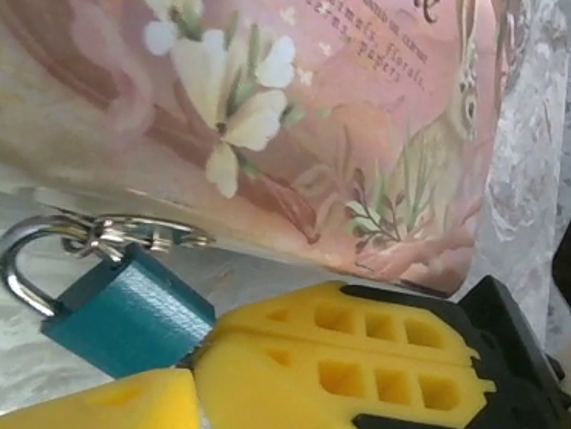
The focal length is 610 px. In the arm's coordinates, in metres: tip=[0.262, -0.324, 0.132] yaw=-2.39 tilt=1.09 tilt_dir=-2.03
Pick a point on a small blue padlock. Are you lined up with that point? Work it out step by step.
Small blue padlock: at (130, 319)
Spot straight below the gripper: (143, 334)
Gap right in the picture ≈ -0.003 m
Gap up in the picture ≈ 0.004 m
Picture right, in the arm's axes = (cos(yaw), sin(yaw)) = (cos(-2.39), sin(-2.39)) = (-0.731, -0.683)
Picture up, in the arm's axes = (-sin(yaw), cos(yaw)) = (0.683, -0.731)
Move = gap right × picture right + gap up × picture up = -0.003 × (-0.731, -0.683) + 0.004 × (0.683, -0.731) = (0.005, -0.001) m
New position = tip + move = (0.262, -0.324) + (0.005, -0.001) = (0.267, -0.325) m
Length of the move = √(0.005² + (-0.001)²) = 0.005 m
Lined up (within 0.02 m)? 0.005 < 0.02, so yes
